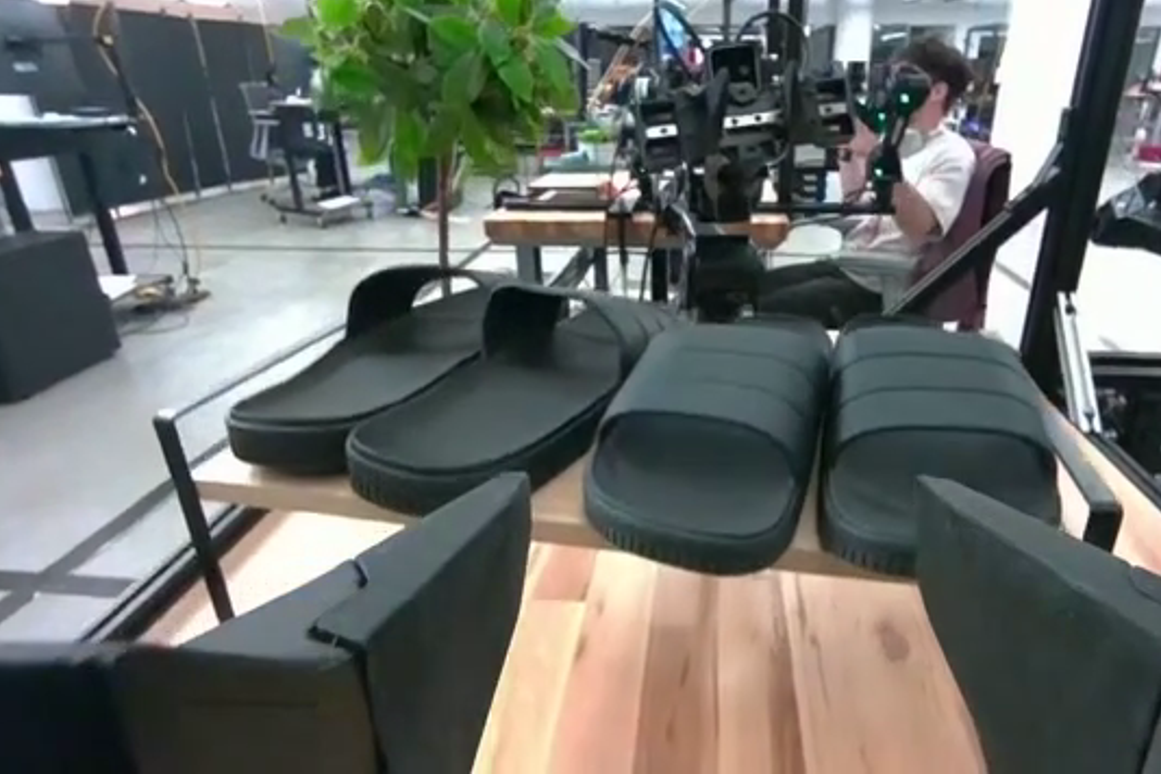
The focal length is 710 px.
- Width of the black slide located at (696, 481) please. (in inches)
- Maybe 3.5 in.
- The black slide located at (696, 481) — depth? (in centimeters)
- That's 29.0 cm.
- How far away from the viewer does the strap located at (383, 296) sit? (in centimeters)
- It's roughly 45.7 cm from the lens.
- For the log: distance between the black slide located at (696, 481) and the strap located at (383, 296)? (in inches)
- My estimate is 10.9 in.
